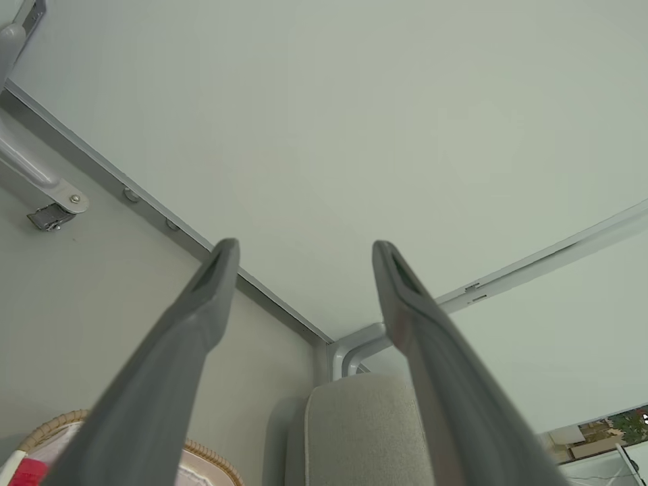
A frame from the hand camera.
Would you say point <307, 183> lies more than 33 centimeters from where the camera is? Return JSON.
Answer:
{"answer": true}
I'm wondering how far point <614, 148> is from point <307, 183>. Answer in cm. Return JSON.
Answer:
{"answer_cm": 56.5}
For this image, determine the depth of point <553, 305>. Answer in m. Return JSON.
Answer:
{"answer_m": 0.904}
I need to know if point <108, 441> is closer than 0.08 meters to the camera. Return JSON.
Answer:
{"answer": true}
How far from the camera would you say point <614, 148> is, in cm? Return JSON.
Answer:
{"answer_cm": 61.3}
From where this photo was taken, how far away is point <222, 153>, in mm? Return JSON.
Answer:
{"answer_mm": 581}
